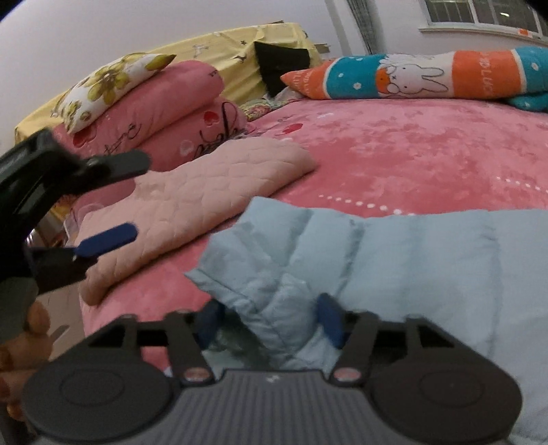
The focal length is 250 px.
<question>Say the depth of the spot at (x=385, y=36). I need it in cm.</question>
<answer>Around 149 cm</answer>
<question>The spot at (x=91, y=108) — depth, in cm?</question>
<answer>Around 46 cm</answer>
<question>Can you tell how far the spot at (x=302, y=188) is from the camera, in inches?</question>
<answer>Around 15 in</answer>
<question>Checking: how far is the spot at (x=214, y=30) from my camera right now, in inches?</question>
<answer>Around 40 in</answer>
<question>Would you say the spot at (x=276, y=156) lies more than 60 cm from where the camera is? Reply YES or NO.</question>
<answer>NO</answer>
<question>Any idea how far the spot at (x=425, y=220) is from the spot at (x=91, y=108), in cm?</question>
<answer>Around 72 cm</answer>
